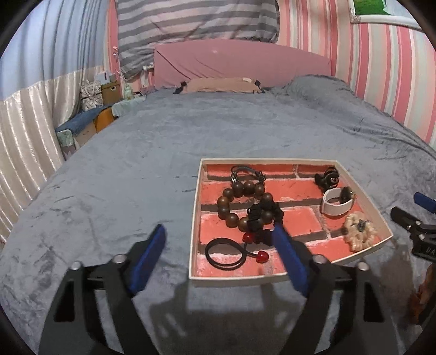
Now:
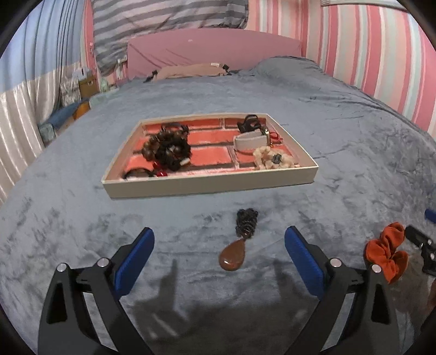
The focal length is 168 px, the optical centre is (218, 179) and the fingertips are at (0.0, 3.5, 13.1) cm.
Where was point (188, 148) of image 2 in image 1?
[282, 215]
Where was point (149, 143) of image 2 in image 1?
[225, 199]
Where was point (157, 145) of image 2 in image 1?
[233, 200]
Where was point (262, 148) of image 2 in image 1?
[351, 215]
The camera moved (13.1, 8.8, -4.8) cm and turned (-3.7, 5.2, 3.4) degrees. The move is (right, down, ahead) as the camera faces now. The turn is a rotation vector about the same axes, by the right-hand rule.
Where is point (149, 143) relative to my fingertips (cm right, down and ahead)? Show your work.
Same point in image 1: (225, 199)
Lens distortion: too large to triangulate
Depth ≈ 31.7 cm
Right of the camera ≈ -14.0 cm
Down from the camera ≈ -7.2 cm
Offset = (right, down, depth) - fingertips = (-14.0, -7.2, 31.7) - (0.0, 3.5, 13.1) = (-14.0, -10.7, 18.6) cm
Is that point where the fingertips would close? no
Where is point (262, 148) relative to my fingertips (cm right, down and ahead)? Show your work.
Same point in image 1: (351, 215)
Lens distortion: too large to triangulate
Depth ≈ 28.1 cm
Right of the camera ≈ 7.6 cm
Down from the camera ≈ -5.4 cm
Offset = (right, down, depth) - fingertips = (7.6, -5.4, 28.1) - (0.0, 3.5, 13.1) = (7.6, -8.9, 15.0) cm
Is that point where the fingertips would close? no
